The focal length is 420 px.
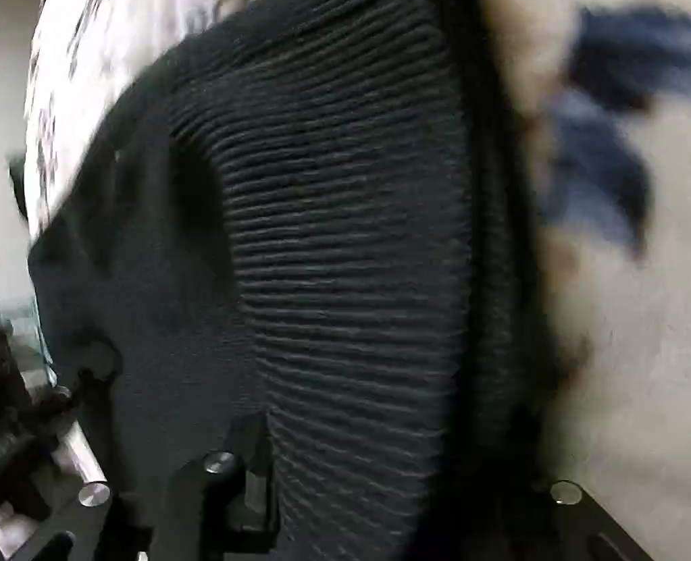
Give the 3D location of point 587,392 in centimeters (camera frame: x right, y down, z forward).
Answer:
(5.0, 2.3, 7.3)

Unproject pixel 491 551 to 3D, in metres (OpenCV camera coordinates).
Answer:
(0.026, 0.047, 0.058)

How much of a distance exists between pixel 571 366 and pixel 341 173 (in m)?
0.061

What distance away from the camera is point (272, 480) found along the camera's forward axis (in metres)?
0.084

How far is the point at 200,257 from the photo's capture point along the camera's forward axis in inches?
5.33

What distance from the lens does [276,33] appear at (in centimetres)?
8.5

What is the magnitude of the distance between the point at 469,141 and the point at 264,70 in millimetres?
51

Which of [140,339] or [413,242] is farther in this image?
[140,339]

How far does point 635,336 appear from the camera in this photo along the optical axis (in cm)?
6.5

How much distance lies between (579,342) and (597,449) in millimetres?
25

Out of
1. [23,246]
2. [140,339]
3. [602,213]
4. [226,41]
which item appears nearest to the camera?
[602,213]

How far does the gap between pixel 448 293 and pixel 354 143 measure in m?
0.034

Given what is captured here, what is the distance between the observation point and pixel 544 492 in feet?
0.235

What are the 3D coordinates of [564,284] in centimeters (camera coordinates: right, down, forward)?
(4.3, 0.1, 7.4)

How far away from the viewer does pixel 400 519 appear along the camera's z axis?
0.068 metres

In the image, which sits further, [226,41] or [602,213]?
[226,41]

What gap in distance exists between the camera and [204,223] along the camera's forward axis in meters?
0.128

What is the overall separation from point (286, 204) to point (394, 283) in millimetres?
28

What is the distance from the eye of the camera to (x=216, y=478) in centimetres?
7.7

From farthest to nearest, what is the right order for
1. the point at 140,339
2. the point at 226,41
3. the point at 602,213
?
the point at 140,339 > the point at 226,41 > the point at 602,213

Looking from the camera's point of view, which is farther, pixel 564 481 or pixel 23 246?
pixel 23 246

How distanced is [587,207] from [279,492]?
85 mm

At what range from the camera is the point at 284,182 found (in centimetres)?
8.6
